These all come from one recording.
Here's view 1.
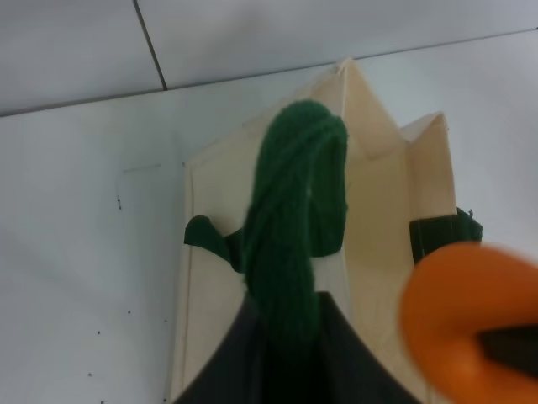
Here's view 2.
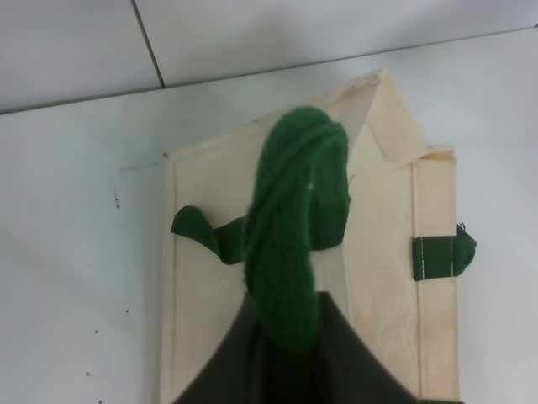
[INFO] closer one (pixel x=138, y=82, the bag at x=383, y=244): the bag at x=383, y=244
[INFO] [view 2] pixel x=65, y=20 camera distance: 45.6 cm
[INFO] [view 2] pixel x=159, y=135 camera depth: 52.8 cm
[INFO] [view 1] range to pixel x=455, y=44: 54.9 cm
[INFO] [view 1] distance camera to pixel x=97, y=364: 47.3 cm
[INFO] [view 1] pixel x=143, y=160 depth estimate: 52.3 cm
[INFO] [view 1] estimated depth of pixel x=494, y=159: 51.3 cm
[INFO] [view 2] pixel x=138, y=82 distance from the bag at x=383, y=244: 30.7 cm
